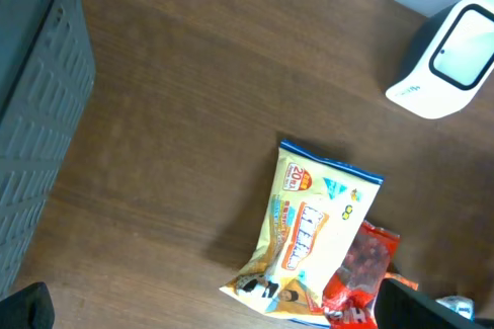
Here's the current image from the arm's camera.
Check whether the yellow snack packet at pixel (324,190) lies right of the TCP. yes
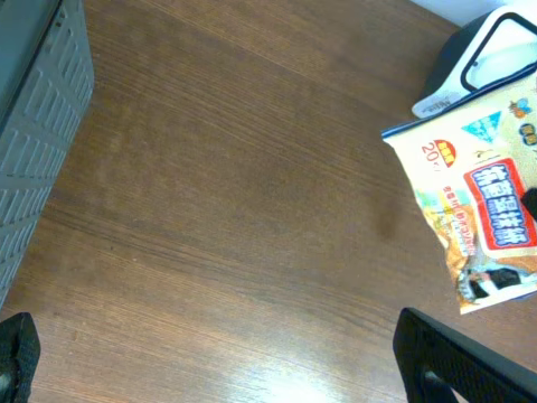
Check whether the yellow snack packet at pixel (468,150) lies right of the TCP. yes
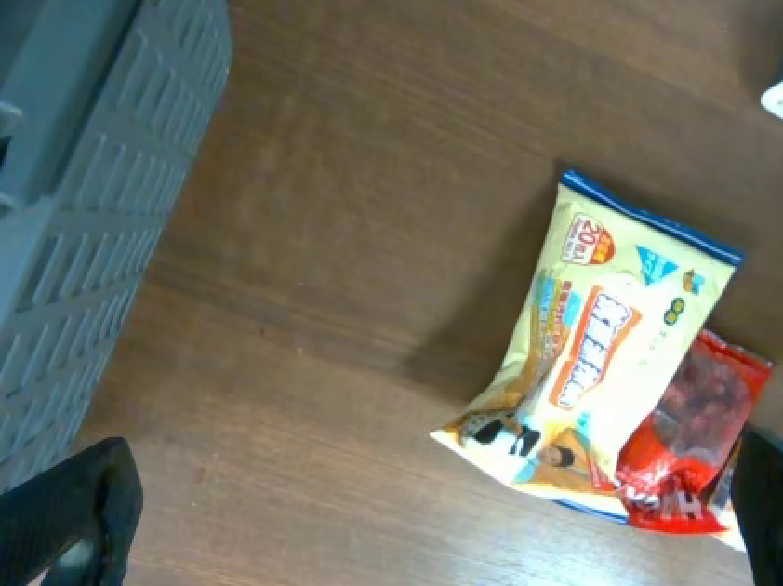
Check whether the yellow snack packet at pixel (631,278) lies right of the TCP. yes
